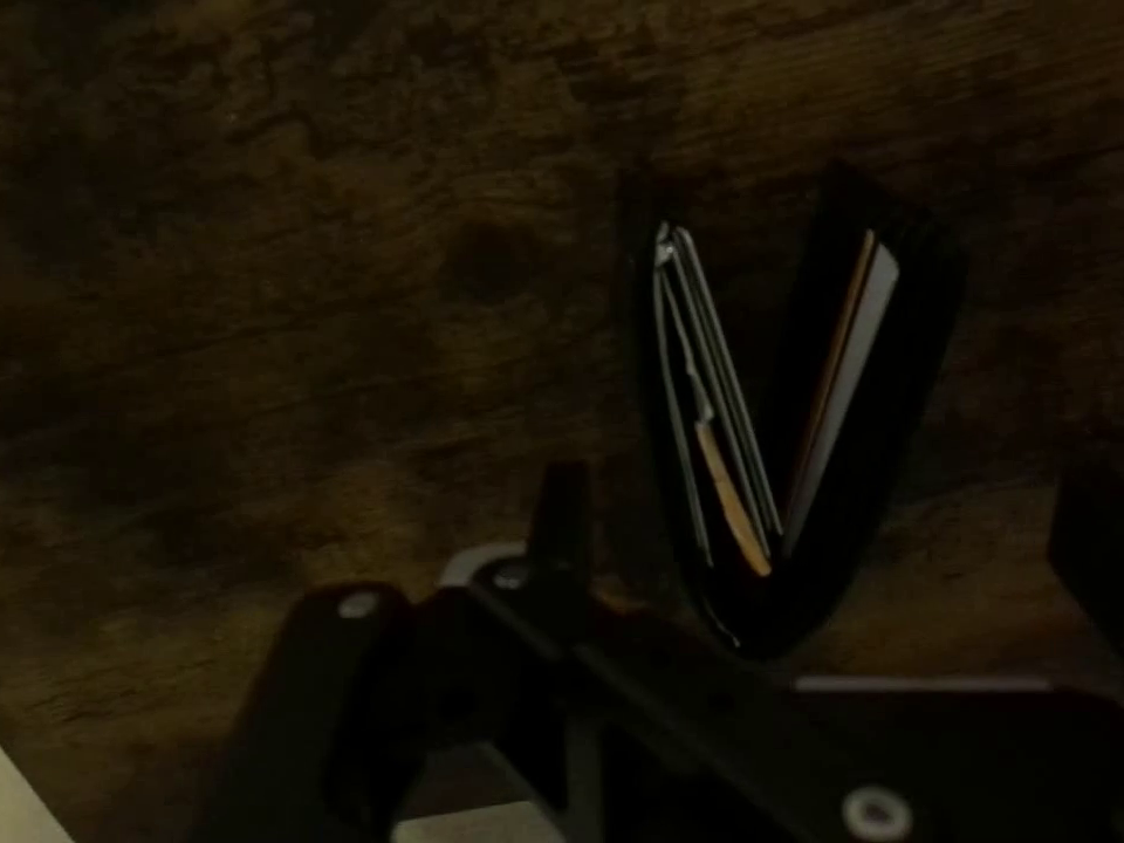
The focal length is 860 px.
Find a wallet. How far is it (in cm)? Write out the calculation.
Position in the image: (878, 434)
Edges: (640, 359), (906, 448)
Size in pixels = √((906 - 640)² + (448 - 359)²) = 280 px
True size ≈ 6.3 cm
Distance = focal length · true size / size in pixels = 860 · 6.3 / 280 = 19.4 cm
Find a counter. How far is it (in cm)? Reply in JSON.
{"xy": [204, 292], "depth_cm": 27.9}
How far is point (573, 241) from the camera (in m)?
0.264
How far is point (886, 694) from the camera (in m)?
0.097
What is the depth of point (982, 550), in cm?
30.0
